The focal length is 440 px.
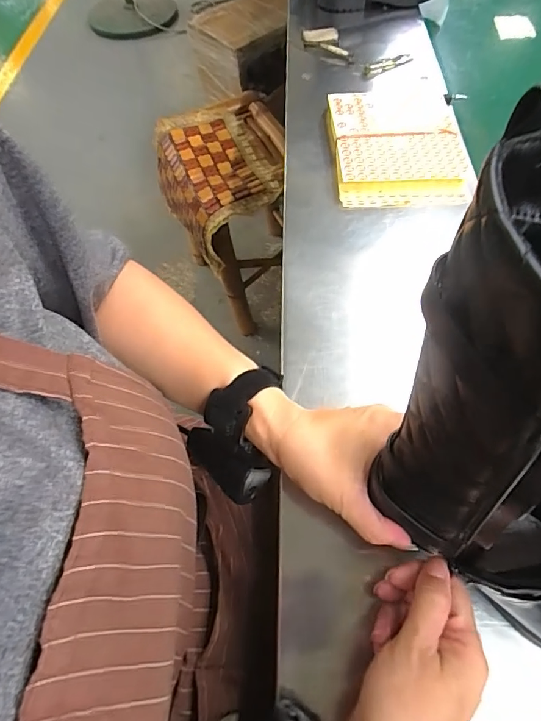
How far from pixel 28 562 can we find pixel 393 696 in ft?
0.621

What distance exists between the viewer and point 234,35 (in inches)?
45.29

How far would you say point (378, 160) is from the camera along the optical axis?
492 millimetres

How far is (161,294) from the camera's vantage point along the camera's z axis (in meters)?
0.379

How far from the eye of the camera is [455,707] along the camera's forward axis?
24.2 cm

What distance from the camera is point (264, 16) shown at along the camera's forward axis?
45.40 inches

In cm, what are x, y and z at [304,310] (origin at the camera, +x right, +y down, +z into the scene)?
(3.9, -5.6, 43.7)

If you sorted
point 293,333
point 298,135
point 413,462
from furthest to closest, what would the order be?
point 298,135 > point 293,333 > point 413,462

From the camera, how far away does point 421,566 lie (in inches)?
11.28

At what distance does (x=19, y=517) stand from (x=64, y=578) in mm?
29

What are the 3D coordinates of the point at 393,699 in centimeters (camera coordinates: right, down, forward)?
(6.6, 16.8, 24.4)

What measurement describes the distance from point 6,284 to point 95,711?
0.586 feet

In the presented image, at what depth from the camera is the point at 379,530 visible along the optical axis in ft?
0.983

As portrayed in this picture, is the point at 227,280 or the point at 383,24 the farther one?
the point at 227,280

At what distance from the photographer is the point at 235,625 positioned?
0.380 metres

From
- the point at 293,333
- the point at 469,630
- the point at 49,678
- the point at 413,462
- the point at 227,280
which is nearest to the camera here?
the point at 49,678

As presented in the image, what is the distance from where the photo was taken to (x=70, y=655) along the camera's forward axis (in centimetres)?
18.9

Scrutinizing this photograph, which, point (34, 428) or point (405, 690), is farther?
point (405, 690)

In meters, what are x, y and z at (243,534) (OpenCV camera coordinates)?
(-0.018, 0.145, 0.411)

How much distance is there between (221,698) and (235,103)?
3.531 feet

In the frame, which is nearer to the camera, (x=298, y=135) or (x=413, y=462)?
(x=413, y=462)

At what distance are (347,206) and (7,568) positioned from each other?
456mm

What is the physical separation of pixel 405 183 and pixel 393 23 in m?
0.495
